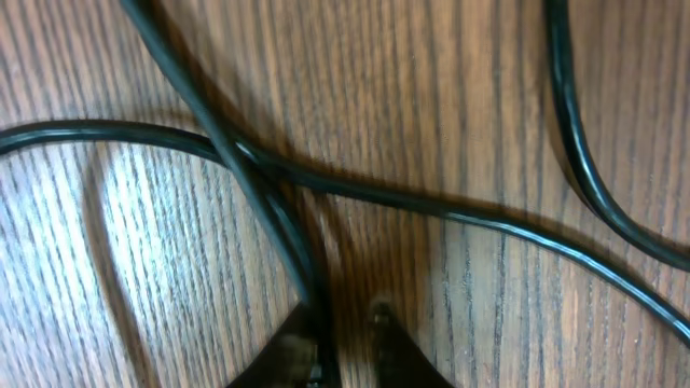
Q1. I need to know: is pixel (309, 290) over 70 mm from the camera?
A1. yep

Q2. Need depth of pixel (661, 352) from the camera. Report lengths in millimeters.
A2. Roughly 103 mm from the viewpoint.

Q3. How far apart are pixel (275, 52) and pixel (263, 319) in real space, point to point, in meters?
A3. approx 0.071 m

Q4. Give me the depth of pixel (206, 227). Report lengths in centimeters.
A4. It's roughly 9.2 cm from the lens.

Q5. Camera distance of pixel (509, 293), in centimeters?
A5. 9.8 cm.

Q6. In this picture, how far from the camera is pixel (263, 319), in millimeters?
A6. It's 98 mm away.

